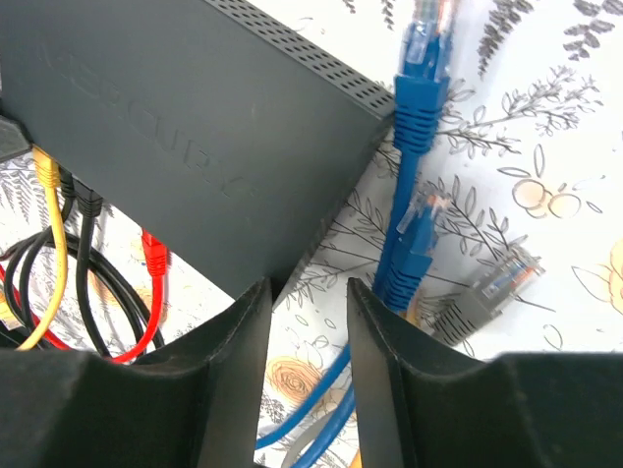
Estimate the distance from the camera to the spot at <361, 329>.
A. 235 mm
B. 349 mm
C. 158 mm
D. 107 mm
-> D. 107 mm
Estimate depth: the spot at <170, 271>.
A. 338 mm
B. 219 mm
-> B. 219 mm
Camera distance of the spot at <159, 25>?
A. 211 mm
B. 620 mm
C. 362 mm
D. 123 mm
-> D. 123 mm
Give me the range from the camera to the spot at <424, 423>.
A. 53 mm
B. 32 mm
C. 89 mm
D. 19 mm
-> A. 53 mm
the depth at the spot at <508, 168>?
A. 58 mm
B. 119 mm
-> B. 119 mm
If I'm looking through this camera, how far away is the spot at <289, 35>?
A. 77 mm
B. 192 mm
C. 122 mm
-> C. 122 mm
